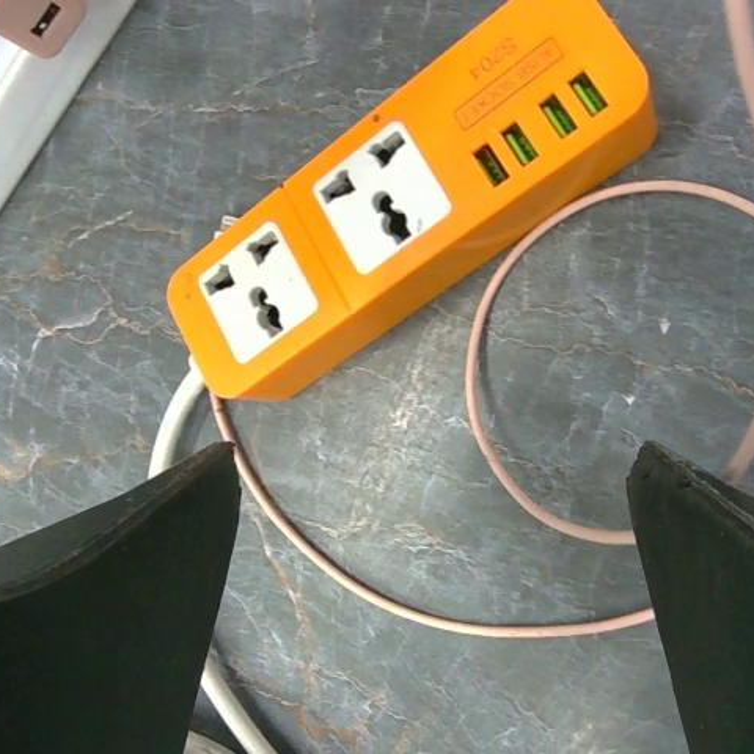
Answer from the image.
In this image, the orange USB socket located at [520, 118] sits on the gripper's right.
The forward offset of the orange USB socket located at [520, 118] from the gripper's fingertips along the gripper's axis is 3.6 inches.
